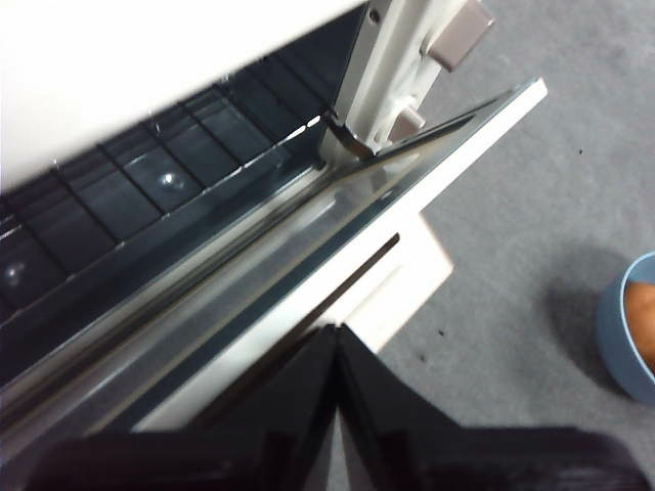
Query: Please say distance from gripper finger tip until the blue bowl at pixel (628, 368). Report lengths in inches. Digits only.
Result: 11.1
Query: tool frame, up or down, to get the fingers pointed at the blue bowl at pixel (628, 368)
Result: down
